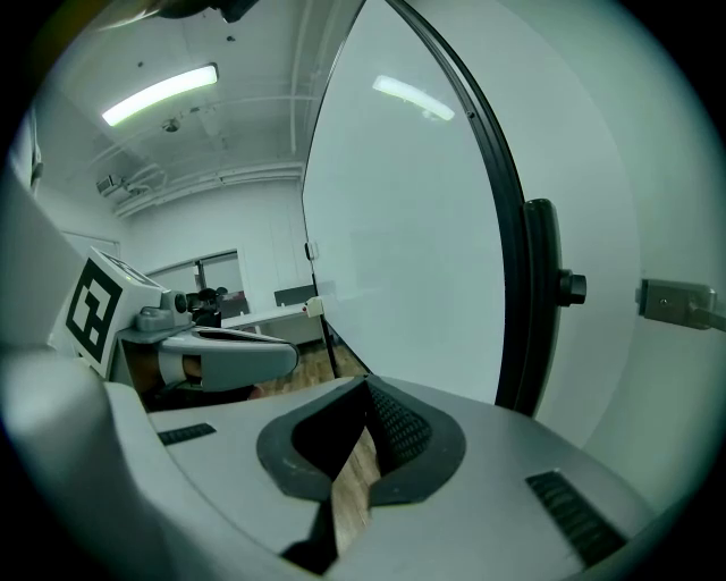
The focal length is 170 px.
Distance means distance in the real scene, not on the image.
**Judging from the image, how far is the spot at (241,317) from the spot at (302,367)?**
1.13 meters.

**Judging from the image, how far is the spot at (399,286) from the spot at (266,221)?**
2.73 meters.

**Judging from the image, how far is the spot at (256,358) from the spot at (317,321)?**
2.64 meters.

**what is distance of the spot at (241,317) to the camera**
2.12 meters.

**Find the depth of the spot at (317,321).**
2.62 meters.

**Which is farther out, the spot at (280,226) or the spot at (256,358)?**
The spot at (280,226).

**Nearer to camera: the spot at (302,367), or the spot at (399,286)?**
The spot at (399,286).

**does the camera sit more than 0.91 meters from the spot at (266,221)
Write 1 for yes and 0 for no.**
1

